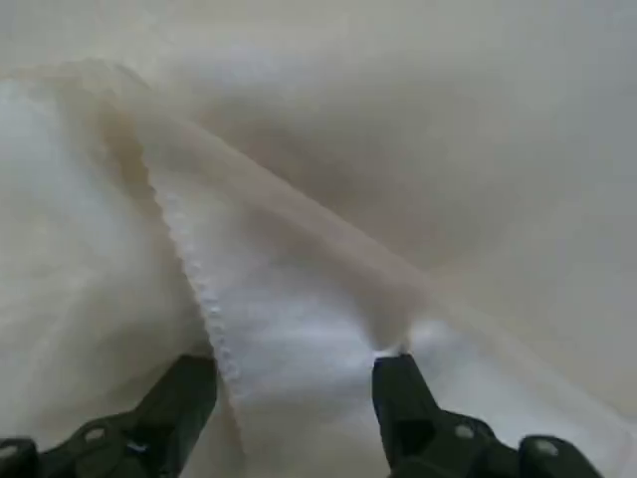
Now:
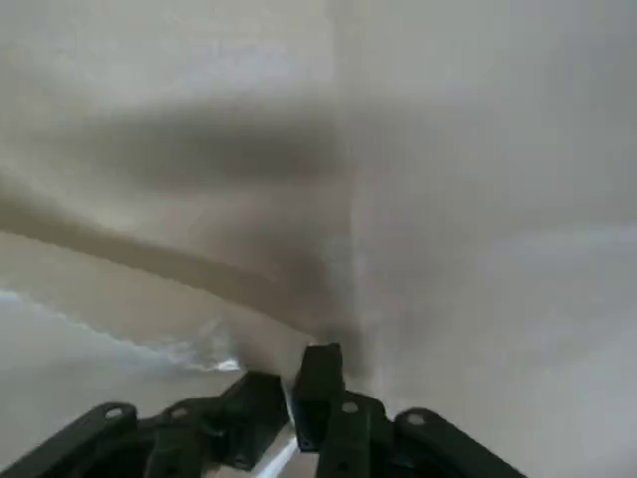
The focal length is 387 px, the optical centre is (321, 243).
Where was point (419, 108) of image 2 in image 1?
out of view
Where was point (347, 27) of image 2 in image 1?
out of view
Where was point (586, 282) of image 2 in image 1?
out of view
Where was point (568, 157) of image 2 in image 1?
out of view
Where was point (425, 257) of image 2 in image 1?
out of view
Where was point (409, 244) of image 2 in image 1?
out of view
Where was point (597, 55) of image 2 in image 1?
out of view
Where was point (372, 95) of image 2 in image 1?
out of view
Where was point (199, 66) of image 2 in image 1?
out of view
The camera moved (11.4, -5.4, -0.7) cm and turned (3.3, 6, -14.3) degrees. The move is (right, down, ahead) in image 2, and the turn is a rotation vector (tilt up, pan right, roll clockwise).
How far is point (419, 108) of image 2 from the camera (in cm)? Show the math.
Match in image 1: out of view, so can't triangulate
Estimated depth ≈ 15.3 cm
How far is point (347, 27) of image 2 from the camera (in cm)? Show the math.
Match in image 1: out of view, so can't triangulate
Estimated depth ≈ 14.0 cm
